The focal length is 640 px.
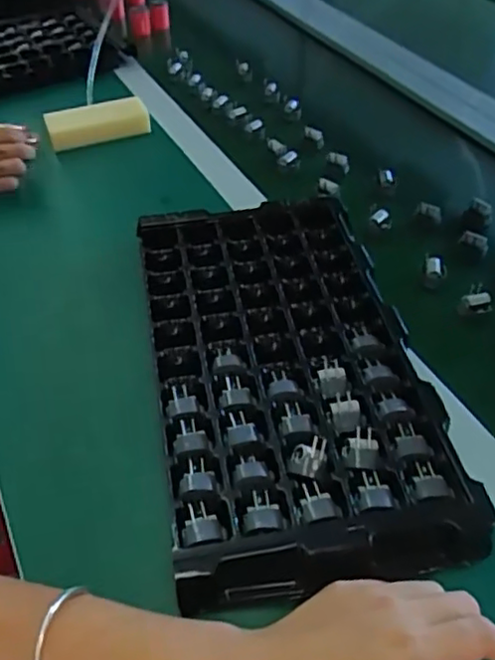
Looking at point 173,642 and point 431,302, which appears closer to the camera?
point 173,642

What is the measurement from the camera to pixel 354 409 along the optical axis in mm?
463

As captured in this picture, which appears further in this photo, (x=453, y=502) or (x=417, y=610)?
(x=453, y=502)

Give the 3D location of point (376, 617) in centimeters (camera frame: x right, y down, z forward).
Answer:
(6.5, 14.5, 32.5)

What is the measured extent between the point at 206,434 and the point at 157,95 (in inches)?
23.56

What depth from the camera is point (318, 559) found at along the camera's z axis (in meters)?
0.39

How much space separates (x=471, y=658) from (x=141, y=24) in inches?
37.68

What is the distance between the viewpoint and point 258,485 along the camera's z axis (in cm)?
42.2

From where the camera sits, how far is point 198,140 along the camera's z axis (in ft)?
2.67

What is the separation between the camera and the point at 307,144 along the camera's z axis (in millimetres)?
788

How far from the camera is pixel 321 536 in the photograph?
15.38 inches

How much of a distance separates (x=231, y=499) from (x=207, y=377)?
0.339ft

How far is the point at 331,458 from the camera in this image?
17.17 inches

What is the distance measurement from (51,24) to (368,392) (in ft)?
2.66

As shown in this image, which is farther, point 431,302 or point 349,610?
point 431,302

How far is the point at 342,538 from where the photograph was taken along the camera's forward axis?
1.270ft

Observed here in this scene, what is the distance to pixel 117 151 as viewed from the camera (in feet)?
2.56

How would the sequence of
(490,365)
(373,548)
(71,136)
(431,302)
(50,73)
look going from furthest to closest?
(50,73)
(71,136)
(431,302)
(490,365)
(373,548)

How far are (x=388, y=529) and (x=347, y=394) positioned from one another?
4.30 inches

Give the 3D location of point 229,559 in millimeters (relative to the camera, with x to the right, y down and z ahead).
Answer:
(-11, 135, 379)

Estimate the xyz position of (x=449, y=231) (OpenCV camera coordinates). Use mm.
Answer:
(213, -104, 671)

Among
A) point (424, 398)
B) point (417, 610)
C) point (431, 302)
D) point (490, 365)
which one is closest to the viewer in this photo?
point (417, 610)

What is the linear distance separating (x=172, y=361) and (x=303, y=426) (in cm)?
12.1
